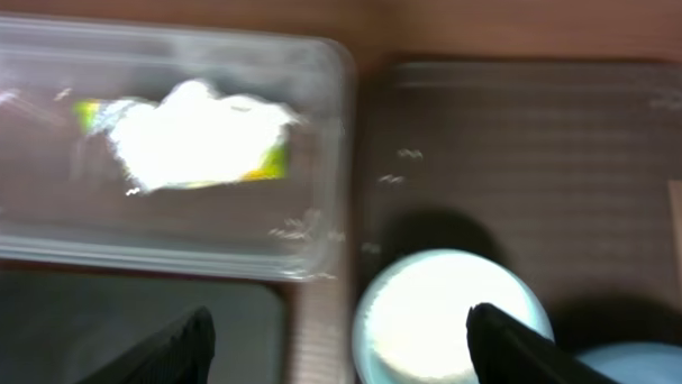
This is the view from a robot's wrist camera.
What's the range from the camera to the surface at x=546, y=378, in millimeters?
Maybe 62 millimeters.

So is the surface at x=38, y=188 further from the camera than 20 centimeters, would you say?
yes

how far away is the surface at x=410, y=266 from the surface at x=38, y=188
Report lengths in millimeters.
I get 302 millimeters.

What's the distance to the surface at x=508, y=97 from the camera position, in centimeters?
Close to 29.3 centimeters.

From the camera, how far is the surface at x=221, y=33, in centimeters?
About 30.5 centimeters from the camera.

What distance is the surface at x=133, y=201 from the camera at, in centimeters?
The surface at x=133, y=201 sits about 29.2 centimeters away.

